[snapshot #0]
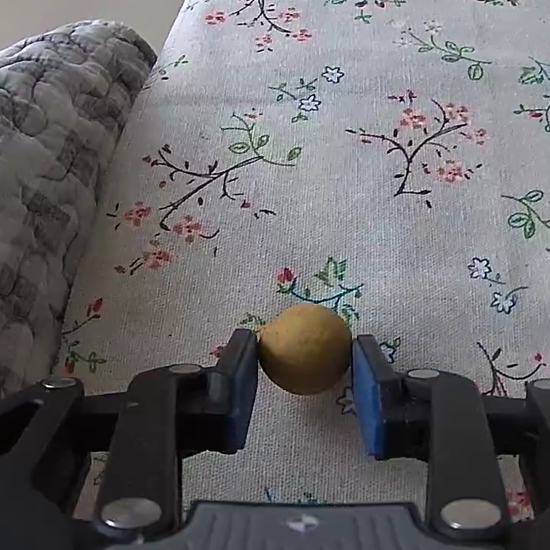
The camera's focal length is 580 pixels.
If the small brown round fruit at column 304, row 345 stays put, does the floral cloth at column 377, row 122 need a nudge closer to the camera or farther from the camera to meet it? Closer
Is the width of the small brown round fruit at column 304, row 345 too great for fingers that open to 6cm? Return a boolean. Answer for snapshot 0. False
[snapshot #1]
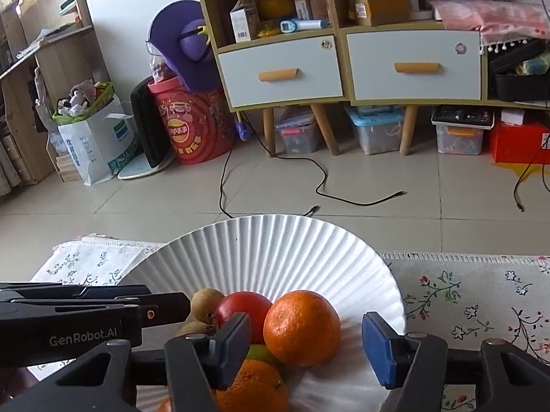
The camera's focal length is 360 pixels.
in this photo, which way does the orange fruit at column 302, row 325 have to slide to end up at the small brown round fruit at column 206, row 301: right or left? Left
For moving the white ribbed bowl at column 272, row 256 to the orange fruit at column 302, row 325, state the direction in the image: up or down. Down
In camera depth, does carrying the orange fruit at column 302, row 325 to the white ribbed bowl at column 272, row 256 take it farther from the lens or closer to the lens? Farther
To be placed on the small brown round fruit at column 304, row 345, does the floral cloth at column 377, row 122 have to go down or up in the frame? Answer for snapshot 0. Down
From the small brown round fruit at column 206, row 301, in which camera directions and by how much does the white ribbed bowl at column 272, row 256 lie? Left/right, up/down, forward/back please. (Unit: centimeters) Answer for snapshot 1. 4.1cm to the right, 2.8cm up, 3.3cm forward
